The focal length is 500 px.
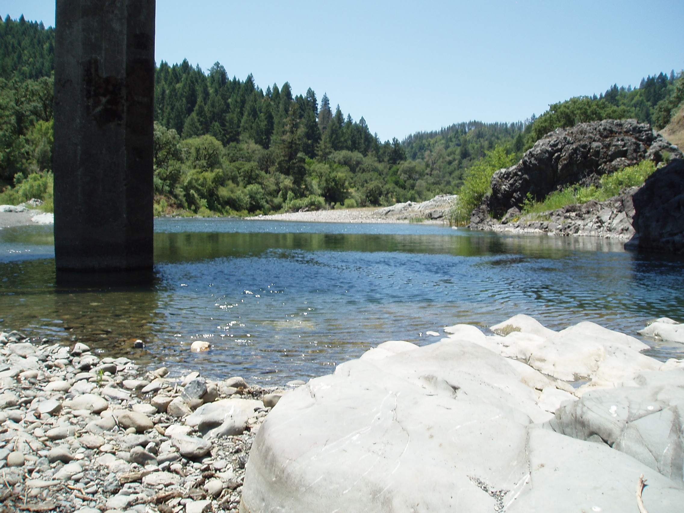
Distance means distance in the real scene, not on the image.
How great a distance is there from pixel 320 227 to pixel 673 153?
31492 mm

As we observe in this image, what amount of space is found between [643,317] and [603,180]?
34.2m

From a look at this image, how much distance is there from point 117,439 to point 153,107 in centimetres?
1142

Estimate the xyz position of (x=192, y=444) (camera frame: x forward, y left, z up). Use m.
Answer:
(3.70, 1.10, -1.38)

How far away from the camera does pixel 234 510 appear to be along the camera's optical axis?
3096mm

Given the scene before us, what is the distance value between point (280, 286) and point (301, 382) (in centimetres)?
733

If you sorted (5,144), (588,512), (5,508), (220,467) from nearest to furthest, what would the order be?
(588,512) < (5,508) < (220,467) < (5,144)

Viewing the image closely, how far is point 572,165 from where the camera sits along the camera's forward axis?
43.2m

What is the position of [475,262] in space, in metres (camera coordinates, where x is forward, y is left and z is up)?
(19.34, -5.14, -0.21)

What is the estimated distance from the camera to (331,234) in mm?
38844

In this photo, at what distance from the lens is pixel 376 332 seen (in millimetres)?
8086

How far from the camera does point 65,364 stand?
18.7ft

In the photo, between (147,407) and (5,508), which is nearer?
(5,508)

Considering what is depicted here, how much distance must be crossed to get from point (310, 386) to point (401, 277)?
447 inches

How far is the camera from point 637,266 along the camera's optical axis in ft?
57.9

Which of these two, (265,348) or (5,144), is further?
(5,144)

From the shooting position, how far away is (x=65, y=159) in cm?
1199

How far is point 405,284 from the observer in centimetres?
1348

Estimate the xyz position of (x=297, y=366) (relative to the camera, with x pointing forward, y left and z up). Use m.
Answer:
(6.23, 0.55, -1.36)

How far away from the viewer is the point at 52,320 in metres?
8.21

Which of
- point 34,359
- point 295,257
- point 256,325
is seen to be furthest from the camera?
point 295,257

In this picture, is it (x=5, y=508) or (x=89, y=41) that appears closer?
(x=5, y=508)

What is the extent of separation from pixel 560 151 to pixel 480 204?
452 inches
